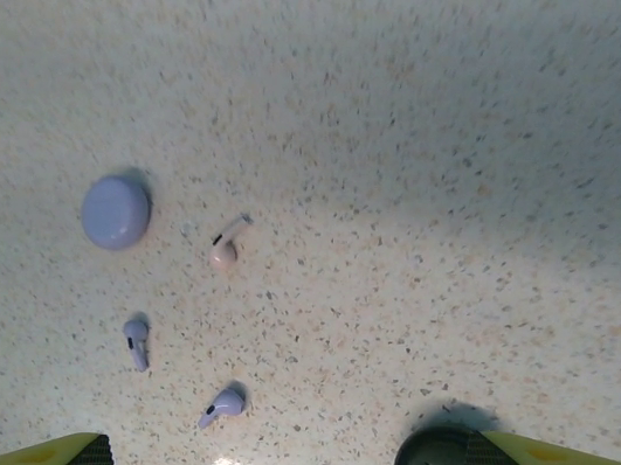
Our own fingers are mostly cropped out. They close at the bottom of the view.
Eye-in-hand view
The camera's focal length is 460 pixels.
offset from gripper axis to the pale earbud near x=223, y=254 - 4 cm left, 3 cm down
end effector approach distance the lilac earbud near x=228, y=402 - 13 cm
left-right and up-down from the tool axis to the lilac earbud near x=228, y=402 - 3 cm left, 10 cm down
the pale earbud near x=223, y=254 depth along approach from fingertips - 18 cm
